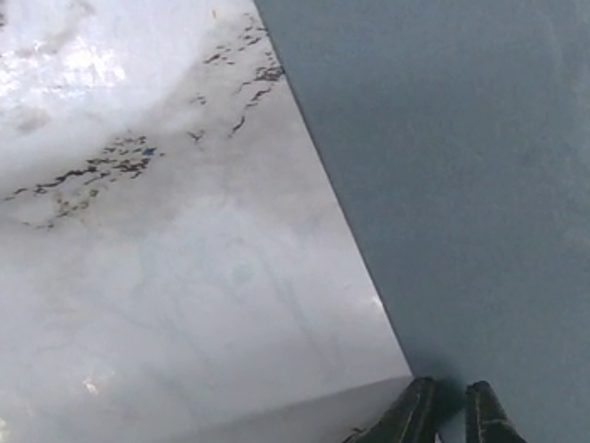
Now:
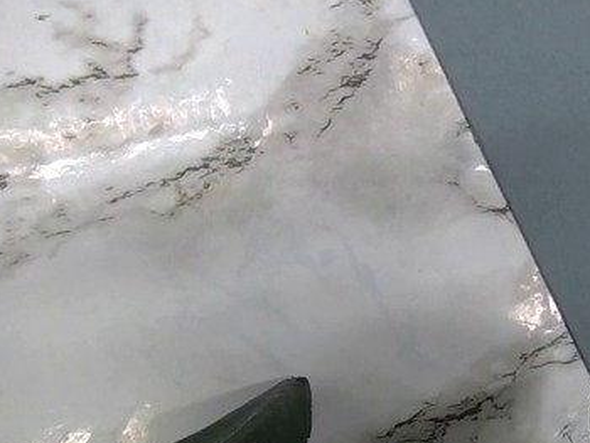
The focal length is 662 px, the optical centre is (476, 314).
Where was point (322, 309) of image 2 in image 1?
[237, 332]
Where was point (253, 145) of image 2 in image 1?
[151, 146]
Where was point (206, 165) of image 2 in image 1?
[92, 169]
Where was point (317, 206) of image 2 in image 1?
[229, 216]
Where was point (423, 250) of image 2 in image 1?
[351, 264]
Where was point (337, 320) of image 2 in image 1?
[255, 344]
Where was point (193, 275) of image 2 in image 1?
[79, 298]
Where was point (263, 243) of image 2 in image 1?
[166, 259]
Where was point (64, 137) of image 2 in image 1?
out of view
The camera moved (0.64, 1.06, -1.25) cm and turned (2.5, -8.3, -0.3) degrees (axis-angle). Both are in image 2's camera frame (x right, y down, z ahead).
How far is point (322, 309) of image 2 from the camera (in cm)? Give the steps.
In image 1: (237, 332)
Lens distortion: small
Without the rotation = (237, 332) rotated by (-2.5, 8.3, 0.3) degrees = (340, 359)
Parallax in y = 359 - 309 = 50 px
Pixels from centre = 359 - 314 = 45 px
Depth = (focal length · move down - pixels from centre · move ahead) / parallax = (662 · 1.06 - 45 · (-1.25)) / 50 = (701.72 - (-56.25)) / 50 = 757.97 / 50 = 15.2 cm
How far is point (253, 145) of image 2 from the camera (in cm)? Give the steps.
In image 1: (151, 146)
Lens distortion: small
Without the rotation = (151, 146) rotated by (-2.5, 8.3, 0.3) degrees = (266, 184)
Parallax in y = 184 - 145 = 39 px
Pixels from centre = 184 - 314 = -130 px
Depth = (focal length · move down - pixels from centre · move ahead) / parallax = (662 · 1.06 - (-130) · (-1.25)) / 39 = (701.72 - 162.5) / 39 = 539.22 / 39 = 13.8 cm
